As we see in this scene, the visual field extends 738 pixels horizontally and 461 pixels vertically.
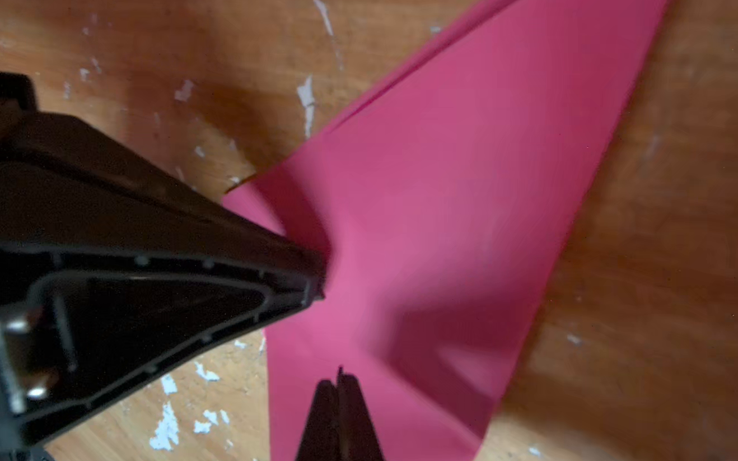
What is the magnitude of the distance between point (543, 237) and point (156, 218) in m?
0.09

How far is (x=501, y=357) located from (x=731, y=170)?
0.06 metres

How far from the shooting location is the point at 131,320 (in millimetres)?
100

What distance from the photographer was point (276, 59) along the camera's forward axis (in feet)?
0.34

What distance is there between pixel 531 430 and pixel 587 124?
7.0cm

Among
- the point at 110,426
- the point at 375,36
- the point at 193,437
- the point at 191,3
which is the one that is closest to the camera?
the point at 375,36

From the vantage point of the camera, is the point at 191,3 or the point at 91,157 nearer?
the point at 91,157

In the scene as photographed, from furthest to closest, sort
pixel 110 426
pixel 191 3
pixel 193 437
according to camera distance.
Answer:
1. pixel 110 426
2. pixel 193 437
3. pixel 191 3

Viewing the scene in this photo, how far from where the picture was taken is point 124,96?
13.7cm

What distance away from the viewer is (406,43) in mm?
87

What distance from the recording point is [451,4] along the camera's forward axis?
0.08m

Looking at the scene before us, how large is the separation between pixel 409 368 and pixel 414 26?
8.4 cm

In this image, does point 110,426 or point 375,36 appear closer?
point 375,36

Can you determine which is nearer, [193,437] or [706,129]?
[706,129]

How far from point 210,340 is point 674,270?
11.0 centimetres

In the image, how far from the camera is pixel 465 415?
0.353 feet

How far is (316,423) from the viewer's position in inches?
3.18

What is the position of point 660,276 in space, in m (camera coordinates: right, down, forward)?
(0.057, 0.008, 0.080)

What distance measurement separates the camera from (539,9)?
0.07 metres

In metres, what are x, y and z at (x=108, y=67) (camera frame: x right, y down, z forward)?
(-0.105, -0.061, 0.137)

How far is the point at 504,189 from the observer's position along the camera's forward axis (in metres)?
0.09

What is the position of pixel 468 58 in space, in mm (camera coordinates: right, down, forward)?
(22, -36, 82)

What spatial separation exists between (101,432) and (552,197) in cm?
27.3
